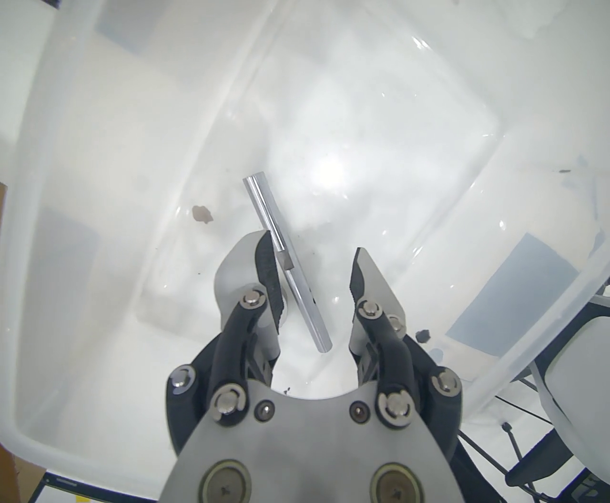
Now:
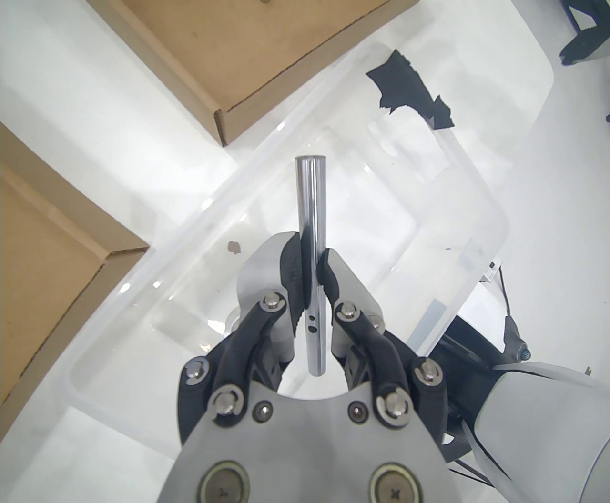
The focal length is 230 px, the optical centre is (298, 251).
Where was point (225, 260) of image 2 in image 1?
[195, 233]
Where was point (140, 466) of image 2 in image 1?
hidden
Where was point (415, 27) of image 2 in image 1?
out of view
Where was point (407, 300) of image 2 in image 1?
[475, 252]
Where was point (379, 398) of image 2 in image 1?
on the gripper
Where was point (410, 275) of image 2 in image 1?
[482, 213]
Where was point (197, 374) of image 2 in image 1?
on the gripper
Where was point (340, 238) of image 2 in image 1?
[364, 171]
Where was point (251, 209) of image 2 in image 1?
[212, 151]
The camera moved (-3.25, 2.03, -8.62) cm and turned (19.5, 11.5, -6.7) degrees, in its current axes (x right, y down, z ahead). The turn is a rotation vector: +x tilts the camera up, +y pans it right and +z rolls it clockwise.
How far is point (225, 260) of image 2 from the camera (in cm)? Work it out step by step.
In image 1: (195, 233)
Lens distortion: small
With the camera's turn undone = (195, 233) rotated by (-19.5, -11.5, 6.7) degrees = (128, 299)
Parallax in x = 128 − 225 = -97 px
Pixels from centre = 128 − 298 = -170 px
Depth = (focal length × move right − pixels from centre × move ahead) / parallax = (230 × (-3.25) − (-170) × (-8.62)) / (-97) = (-747.5 − 1465.4) / (-97) = -2212.9 / (-97) = 22.8 cm
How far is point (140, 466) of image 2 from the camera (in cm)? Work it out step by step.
In image 1: hidden, so can't triangulate
Depth ≈ 22.1 cm
